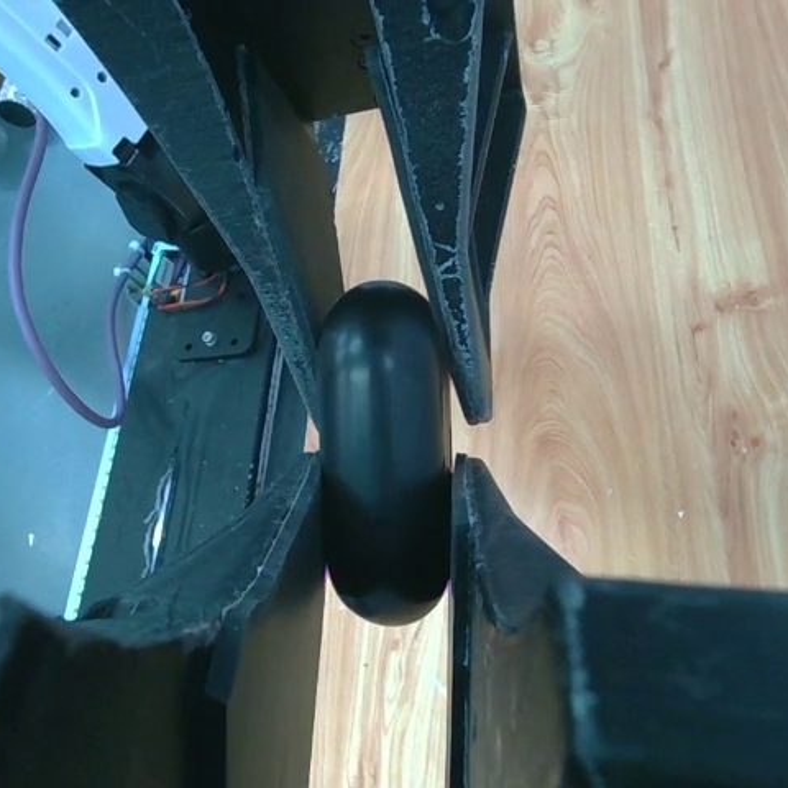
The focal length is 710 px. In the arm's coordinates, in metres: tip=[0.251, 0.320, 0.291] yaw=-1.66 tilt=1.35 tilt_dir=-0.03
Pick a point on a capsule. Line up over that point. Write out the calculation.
Capsule: at (383, 370)
Spot straight below the gripper: (380, 475)
Error right in the image ≈ 0.010 m
Error up in the image ≈ 0.009 m
Image right, in the arm's axes = (cos(yaw), sin(yaw)) = (cos(-1.66), sin(-1.66)) = (-0.089, -0.996)
Image up, in the arm's axes = (-sin(yaw), cos(yaw)) = (0.996, -0.089)
Move = error right * image right + error up * image up = 0.010 * (-0.089, -0.996) + 0.009 * (0.996, -0.089) = (0.008, -0.011) m
New position = tip + move = (0.251, 0.320) + (0.008, -0.011) = (0.259, 0.309) m
Distance to move = sqrt(0.008^2 + (-0.011)^2) = 0.014 m
Already lined up (within 0.02 m)? 0.014 < 0.02, so yes
